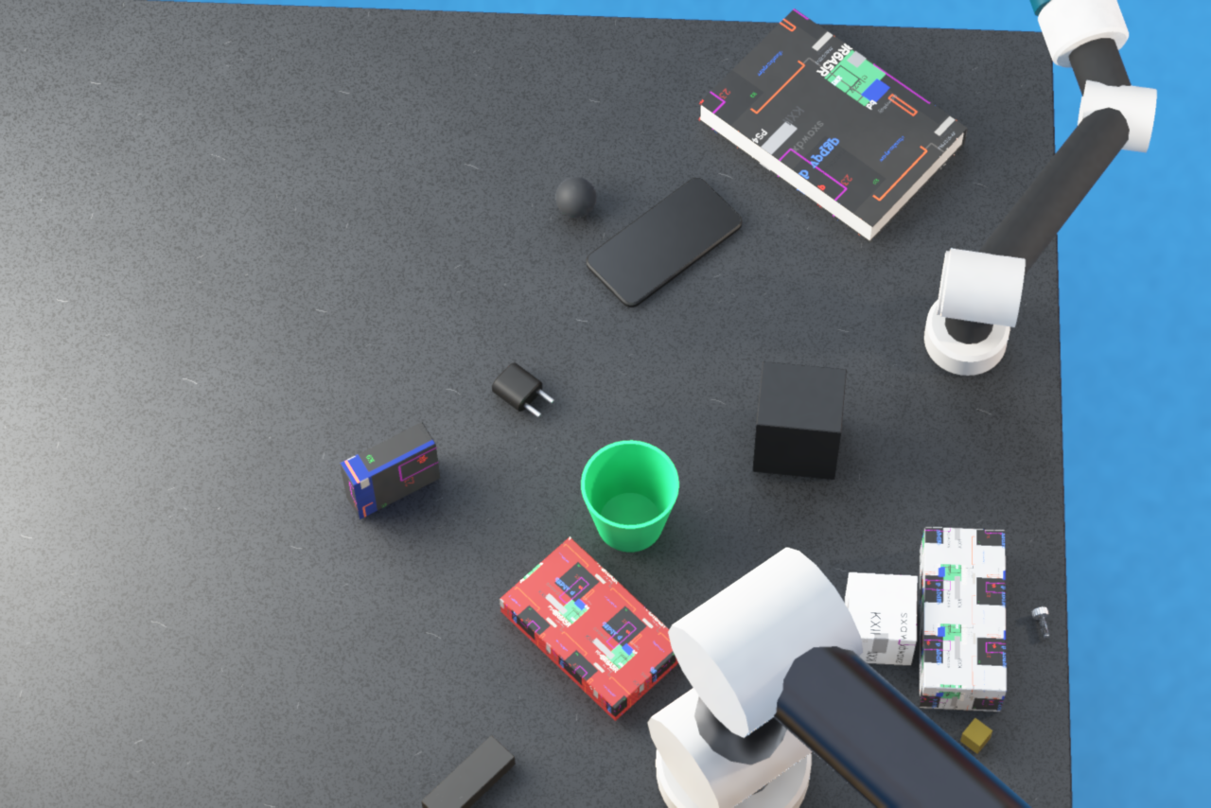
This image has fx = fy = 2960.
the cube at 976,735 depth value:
2.6 metres
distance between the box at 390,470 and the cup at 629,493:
0.2 metres
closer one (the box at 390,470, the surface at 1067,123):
the box at 390,470
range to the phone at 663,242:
2.8 metres
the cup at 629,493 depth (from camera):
2.7 metres
